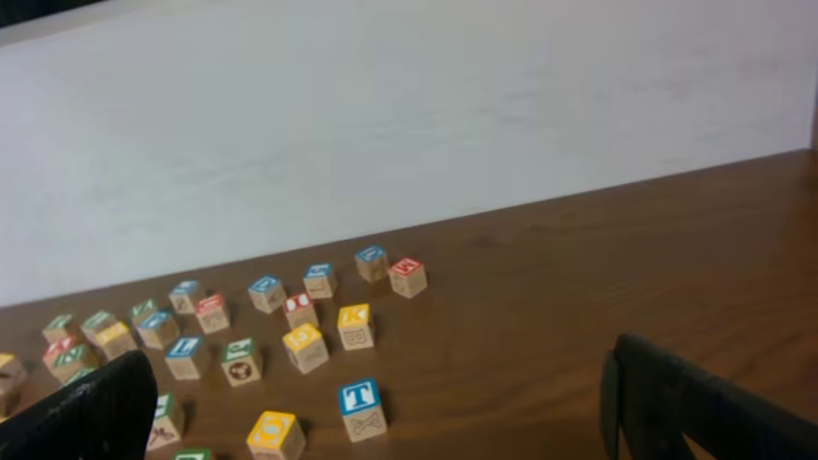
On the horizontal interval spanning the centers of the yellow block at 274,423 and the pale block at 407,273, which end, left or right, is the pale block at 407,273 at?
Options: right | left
right
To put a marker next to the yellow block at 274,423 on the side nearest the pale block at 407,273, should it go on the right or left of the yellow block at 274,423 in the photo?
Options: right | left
right
